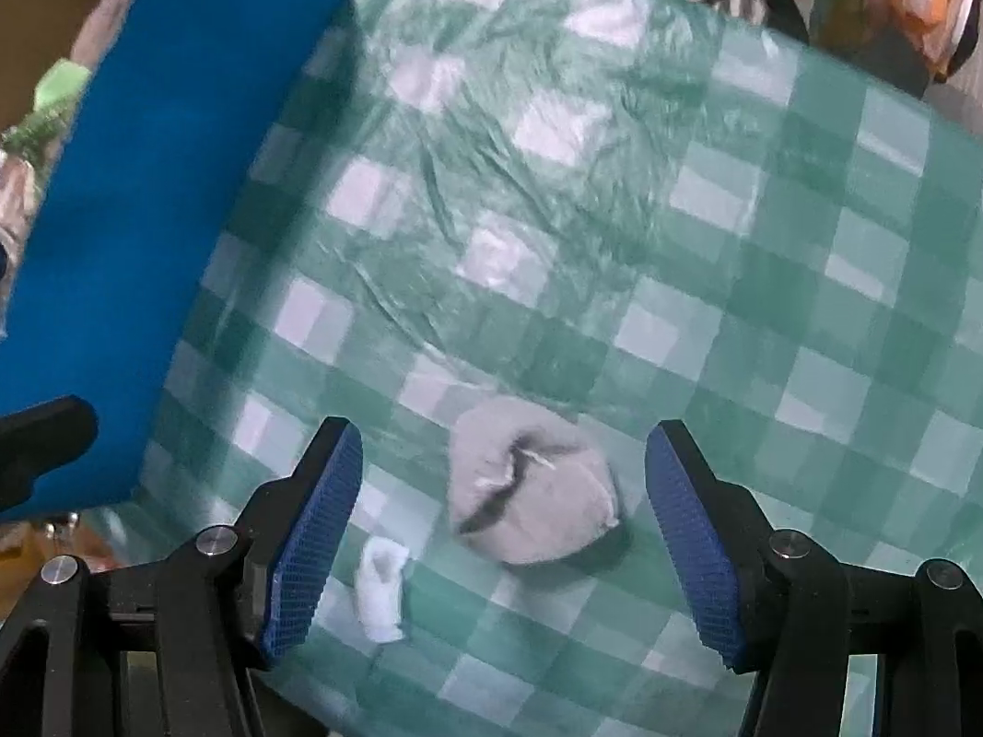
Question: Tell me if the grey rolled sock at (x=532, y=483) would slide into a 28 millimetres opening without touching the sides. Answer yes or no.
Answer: No.

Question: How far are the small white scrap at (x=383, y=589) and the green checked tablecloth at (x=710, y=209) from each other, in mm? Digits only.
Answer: 204

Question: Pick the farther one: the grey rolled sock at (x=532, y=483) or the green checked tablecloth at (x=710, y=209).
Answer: green checked tablecloth

